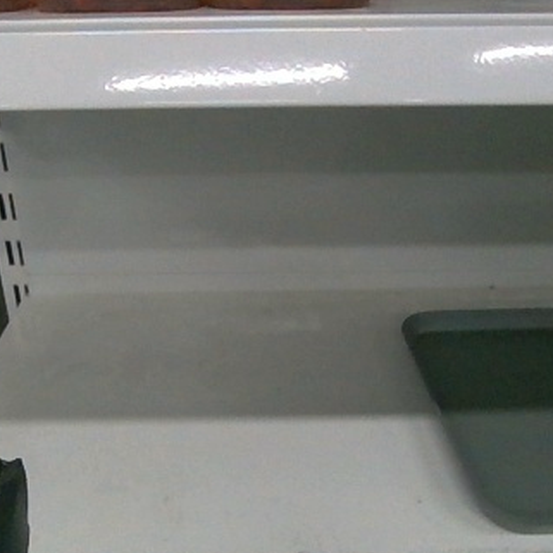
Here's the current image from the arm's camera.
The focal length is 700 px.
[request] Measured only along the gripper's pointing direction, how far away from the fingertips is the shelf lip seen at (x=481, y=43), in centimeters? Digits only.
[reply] 19.1
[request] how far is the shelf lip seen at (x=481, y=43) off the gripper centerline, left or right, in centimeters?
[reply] 8.0 to the right
